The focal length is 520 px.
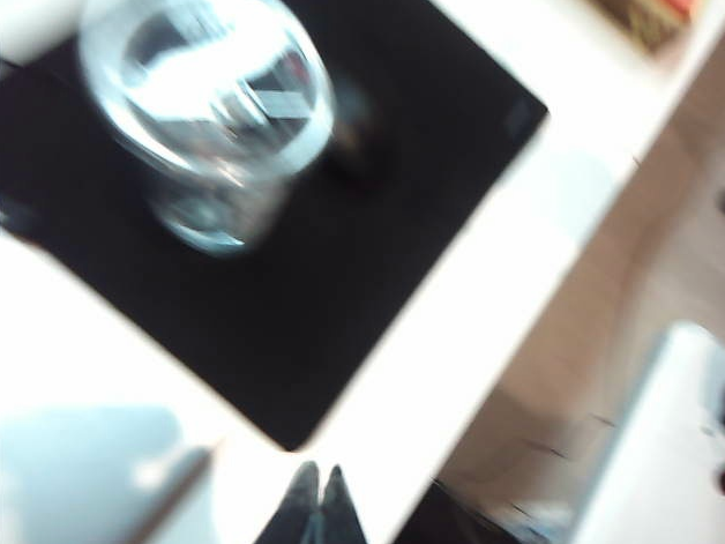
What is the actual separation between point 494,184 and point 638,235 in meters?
1.184

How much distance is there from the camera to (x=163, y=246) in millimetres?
326

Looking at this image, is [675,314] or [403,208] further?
[675,314]

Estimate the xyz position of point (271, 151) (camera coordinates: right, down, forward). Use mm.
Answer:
(-39, -52, 229)

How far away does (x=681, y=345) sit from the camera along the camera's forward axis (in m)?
0.420

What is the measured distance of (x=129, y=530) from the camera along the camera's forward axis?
0.881ft

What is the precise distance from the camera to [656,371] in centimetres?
41.6

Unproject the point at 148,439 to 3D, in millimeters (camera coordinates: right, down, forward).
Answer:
(-113, 89, 281)

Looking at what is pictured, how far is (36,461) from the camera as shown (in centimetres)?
26.4

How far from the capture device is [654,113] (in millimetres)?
507

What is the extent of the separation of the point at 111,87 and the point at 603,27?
49.2 cm

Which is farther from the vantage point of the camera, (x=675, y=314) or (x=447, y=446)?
(x=675, y=314)

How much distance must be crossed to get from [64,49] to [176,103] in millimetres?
185

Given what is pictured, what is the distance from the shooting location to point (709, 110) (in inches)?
66.04

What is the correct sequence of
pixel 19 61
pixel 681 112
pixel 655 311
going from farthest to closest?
1. pixel 681 112
2. pixel 655 311
3. pixel 19 61

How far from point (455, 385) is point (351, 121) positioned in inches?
7.62

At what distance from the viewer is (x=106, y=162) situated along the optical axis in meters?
0.331

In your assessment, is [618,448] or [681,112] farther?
[681,112]

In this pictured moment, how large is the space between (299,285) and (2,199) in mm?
176

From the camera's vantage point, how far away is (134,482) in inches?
10.78

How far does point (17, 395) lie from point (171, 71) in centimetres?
18.0

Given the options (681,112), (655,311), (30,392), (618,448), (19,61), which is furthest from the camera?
(681,112)

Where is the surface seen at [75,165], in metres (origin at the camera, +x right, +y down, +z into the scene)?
(-0.174, -0.064, 0.324)
